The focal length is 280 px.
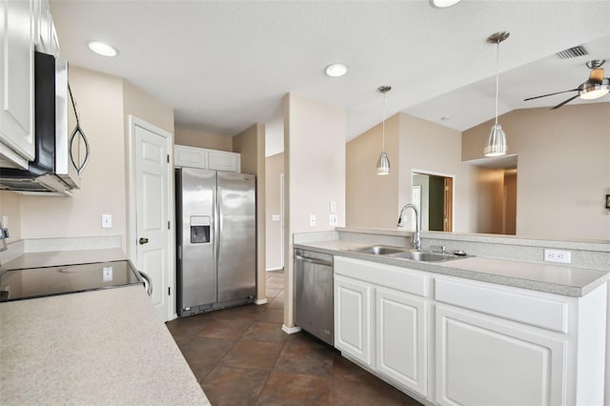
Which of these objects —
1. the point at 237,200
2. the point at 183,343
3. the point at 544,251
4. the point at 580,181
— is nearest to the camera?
the point at 544,251

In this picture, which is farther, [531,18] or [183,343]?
[183,343]

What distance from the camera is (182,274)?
318 cm

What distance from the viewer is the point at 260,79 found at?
2459 mm

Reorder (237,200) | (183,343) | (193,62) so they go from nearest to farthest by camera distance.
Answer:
(193,62), (183,343), (237,200)

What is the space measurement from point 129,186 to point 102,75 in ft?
3.04

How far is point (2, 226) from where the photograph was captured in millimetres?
1646

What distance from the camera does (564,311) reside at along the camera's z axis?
120cm

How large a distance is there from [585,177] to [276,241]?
18.2 feet

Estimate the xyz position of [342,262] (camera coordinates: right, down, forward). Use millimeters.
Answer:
(308, 487, 2260)

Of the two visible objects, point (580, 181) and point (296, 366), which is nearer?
point (296, 366)

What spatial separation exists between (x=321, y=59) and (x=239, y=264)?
2568mm

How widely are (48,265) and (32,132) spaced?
128 centimetres

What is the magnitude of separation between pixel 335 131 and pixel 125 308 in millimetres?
2706

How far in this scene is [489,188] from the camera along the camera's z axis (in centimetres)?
659

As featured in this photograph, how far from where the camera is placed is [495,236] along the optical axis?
193 centimetres

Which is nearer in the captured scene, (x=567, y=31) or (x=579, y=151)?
(x=567, y=31)

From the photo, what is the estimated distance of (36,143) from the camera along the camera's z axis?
0.77 meters

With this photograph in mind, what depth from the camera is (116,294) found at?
1104 mm

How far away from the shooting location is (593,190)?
4.57 m

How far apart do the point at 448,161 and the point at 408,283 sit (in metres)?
4.64

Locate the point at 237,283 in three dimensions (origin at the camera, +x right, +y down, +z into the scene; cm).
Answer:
(-86, 103, 354)

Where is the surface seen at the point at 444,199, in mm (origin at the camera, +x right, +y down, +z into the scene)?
(2983, -71, 5910)
